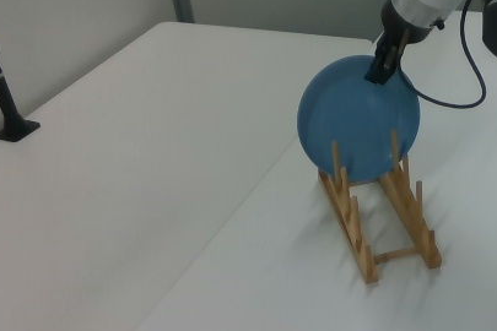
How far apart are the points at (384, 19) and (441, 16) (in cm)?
9.3
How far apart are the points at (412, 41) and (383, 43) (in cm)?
5.6
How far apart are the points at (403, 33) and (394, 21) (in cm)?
2.1
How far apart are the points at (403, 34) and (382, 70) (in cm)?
6.2
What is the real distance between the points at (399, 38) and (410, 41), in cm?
1.6
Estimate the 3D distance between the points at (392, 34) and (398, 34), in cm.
1.0
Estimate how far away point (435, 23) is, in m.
0.966
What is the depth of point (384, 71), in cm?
104.5
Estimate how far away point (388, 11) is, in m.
0.995
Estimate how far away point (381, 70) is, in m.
1.049
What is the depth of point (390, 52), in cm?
103.4
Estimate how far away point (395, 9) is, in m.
0.980
